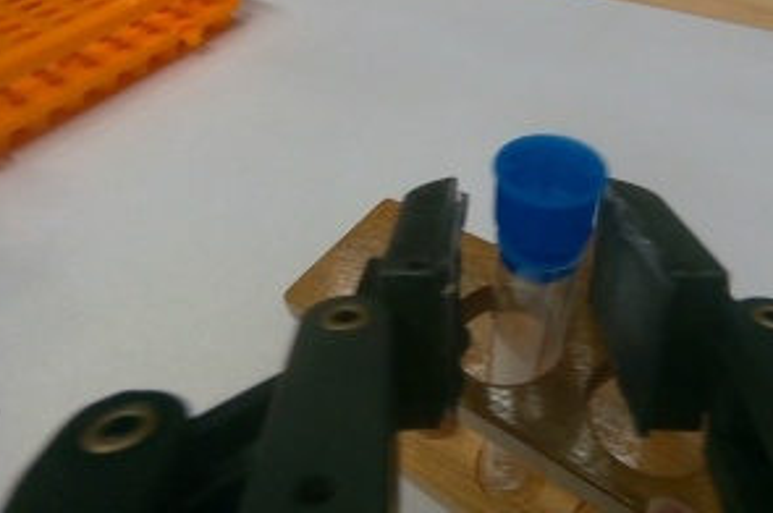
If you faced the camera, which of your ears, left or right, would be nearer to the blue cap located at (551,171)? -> left
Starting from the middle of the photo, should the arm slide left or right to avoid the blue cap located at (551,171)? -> left
